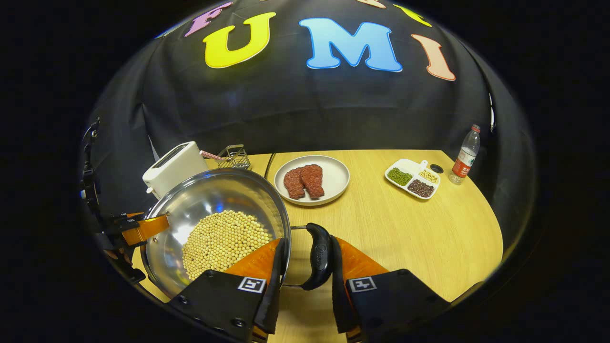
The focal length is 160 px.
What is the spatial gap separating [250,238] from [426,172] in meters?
0.528

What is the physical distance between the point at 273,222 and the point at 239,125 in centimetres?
54.9

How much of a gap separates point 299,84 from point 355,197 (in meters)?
0.471

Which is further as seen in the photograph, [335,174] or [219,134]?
[219,134]

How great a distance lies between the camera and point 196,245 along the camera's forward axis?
0.585 feet

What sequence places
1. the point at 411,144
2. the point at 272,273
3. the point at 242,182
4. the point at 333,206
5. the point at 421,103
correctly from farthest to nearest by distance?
the point at 411,144, the point at 421,103, the point at 333,206, the point at 242,182, the point at 272,273

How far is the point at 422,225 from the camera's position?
26.2 cm

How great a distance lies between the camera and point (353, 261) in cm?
9.0

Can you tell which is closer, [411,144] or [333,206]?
[333,206]

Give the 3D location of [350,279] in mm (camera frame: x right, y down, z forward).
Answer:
(26, 70, 68)

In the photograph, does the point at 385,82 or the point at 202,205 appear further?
the point at 385,82

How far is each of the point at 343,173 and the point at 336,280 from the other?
1.265 feet

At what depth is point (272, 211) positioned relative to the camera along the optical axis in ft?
0.637

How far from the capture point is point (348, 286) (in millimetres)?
62

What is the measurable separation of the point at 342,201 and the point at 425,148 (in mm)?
551

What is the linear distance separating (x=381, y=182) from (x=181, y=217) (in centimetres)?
50.1

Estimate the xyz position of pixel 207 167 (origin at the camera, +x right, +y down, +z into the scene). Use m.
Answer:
(-0.359, -0.030, 0.473)

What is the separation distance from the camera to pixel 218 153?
65.0cm

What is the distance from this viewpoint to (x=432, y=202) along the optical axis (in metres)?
0.305

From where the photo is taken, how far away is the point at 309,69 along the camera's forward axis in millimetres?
420

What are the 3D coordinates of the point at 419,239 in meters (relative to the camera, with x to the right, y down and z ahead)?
(0.245, 0.157, 0.235)

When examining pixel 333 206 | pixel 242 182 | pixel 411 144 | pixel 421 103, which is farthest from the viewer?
pixel 411 144

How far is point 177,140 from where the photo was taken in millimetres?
569
